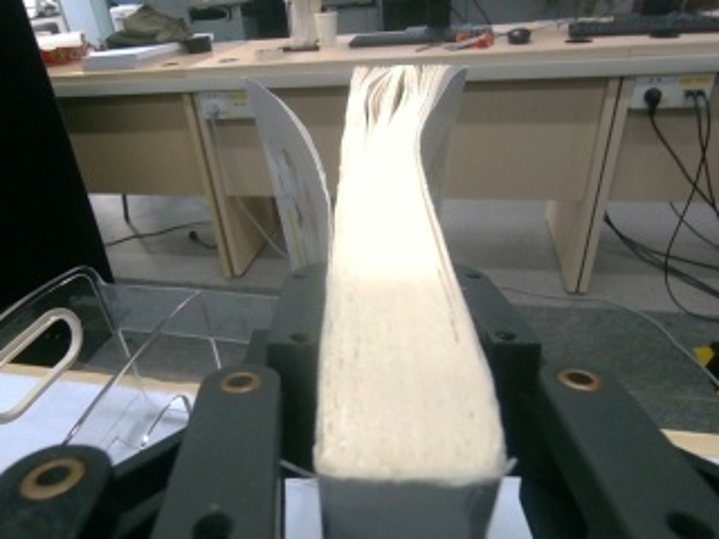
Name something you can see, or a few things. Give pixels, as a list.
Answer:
- slot handle [21, 367]

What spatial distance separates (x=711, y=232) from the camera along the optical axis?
168.8 centimetres

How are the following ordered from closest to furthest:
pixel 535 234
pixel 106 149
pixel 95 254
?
pixel 95 254
pixel 106 149
pixel 535 234

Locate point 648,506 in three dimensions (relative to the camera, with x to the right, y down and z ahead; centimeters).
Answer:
(2.9, 2.4, 5.0)

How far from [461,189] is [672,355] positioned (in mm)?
716

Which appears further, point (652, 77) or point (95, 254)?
point (95, 254)

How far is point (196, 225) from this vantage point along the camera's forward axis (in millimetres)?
2113

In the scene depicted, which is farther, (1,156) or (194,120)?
(194,120)

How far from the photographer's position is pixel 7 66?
1.091 meters

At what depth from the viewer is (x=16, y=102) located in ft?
3.717

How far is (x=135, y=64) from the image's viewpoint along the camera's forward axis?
1462mm

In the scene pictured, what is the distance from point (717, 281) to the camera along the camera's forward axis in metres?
1.558

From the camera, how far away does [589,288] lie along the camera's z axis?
5.238 feet

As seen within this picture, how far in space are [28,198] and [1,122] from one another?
20.4 centimetres

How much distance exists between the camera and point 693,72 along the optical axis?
117.4 cm

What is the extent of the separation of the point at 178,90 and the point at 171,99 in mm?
45

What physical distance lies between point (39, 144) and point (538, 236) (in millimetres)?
1663

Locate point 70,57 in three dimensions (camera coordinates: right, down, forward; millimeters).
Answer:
(-973, -715, 1593)
